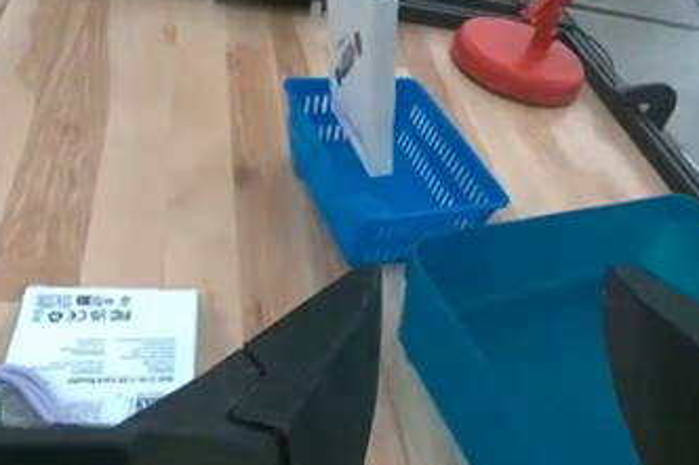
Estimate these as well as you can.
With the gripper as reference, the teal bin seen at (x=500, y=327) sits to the right.
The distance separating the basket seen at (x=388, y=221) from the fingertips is 0.316 m.
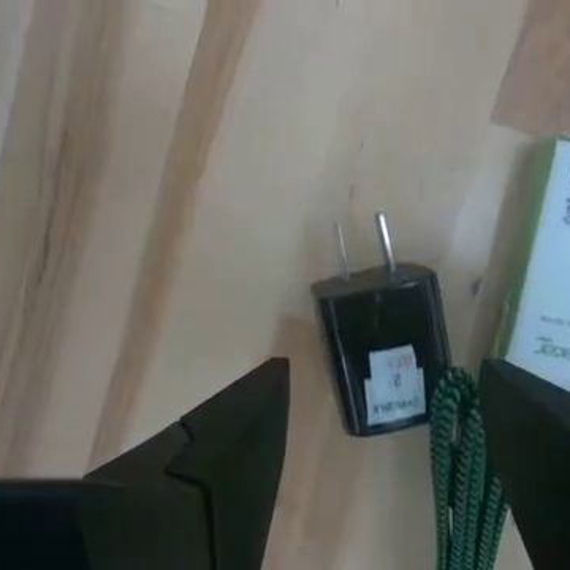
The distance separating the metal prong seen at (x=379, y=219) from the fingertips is 0.062 m.
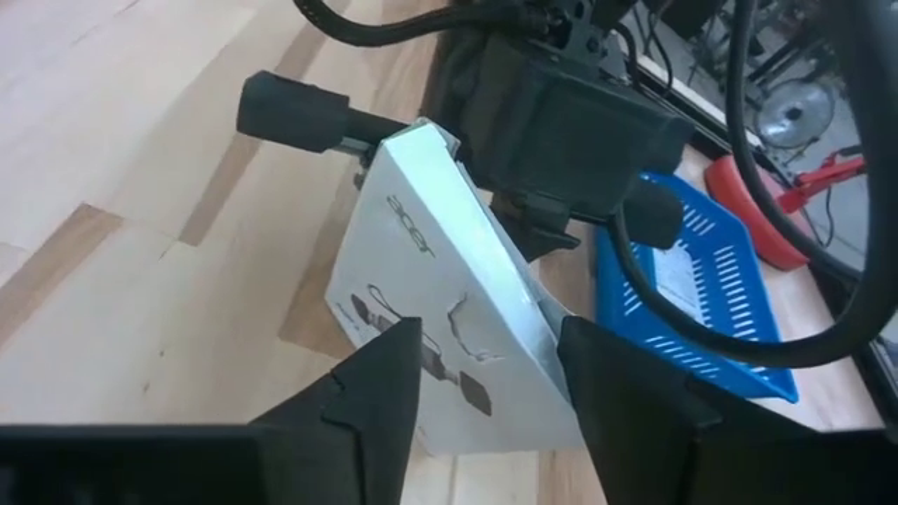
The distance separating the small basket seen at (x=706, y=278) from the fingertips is 0.294 m.
